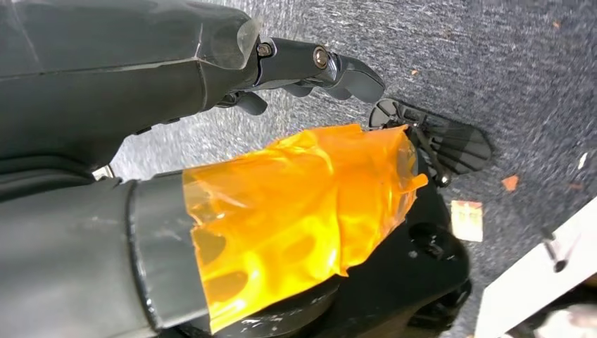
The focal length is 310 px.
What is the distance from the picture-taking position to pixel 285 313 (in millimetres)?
136

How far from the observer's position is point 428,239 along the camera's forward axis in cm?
27.1

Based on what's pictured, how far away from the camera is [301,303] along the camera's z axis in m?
0.140

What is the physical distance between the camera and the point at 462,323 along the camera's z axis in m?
0.651

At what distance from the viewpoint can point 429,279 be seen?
21.9cm

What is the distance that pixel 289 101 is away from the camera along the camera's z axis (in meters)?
0.743

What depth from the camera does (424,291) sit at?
0.682 feet
